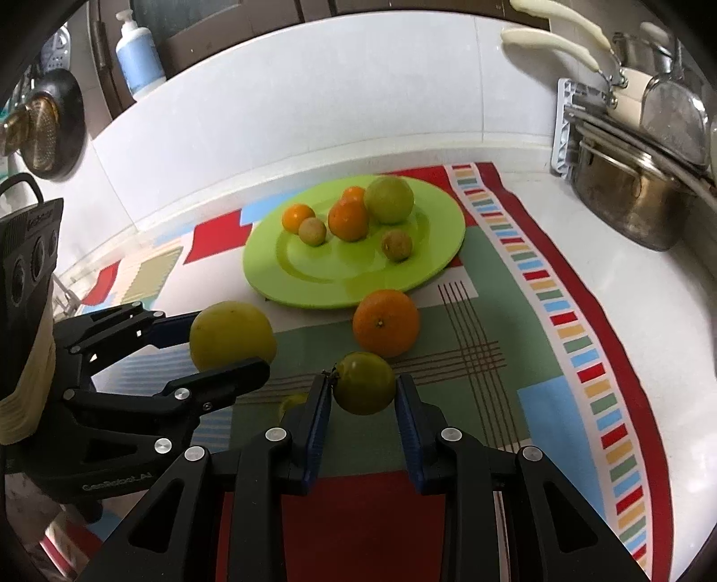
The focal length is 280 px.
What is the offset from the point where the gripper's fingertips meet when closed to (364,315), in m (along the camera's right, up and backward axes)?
(0.000, 0.032, -0.034)

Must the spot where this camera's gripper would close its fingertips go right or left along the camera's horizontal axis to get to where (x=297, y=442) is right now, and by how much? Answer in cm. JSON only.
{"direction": "left", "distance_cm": 2.1}

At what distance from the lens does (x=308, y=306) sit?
198 mm

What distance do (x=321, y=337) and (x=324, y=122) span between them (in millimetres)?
280

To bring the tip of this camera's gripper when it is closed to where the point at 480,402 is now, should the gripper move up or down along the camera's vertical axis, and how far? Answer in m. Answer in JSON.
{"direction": "down", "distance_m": 0.021}

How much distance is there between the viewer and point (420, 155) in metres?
0.325

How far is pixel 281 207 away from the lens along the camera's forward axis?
0.312m

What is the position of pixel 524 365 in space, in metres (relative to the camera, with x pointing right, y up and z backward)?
(0.107, -0.038, -0.157)

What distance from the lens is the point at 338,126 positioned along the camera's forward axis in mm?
304

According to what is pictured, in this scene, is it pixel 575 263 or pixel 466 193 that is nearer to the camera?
pixel 575 263

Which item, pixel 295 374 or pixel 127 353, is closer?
pixel 127 353

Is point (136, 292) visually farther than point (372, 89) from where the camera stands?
Yes

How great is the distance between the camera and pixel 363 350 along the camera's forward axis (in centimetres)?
18.6

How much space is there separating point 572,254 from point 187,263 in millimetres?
458

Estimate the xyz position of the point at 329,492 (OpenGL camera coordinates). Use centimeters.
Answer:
(-1.9, -10.3, -12.8)

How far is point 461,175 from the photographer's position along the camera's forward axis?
31.3 cm

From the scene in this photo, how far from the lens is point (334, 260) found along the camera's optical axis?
24.9 centimetres

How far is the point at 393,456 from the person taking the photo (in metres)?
0.137

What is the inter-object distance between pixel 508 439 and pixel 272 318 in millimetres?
194

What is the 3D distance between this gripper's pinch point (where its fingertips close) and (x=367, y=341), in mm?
37

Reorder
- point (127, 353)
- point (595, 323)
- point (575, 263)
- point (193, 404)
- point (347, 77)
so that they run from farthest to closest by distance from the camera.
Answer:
point (347, 77) → point (575, 263) → point (595, 323) → point (127, 353) → point (193, 404)

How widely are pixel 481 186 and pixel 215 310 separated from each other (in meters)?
0.329

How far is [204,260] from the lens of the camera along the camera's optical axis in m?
0.308

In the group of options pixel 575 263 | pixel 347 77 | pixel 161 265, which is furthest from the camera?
pixel 161 265

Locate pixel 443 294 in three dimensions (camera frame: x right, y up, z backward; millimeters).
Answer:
(62, 10, -208)

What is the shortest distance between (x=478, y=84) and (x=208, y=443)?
1.595 feet

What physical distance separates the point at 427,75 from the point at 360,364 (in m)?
0.358
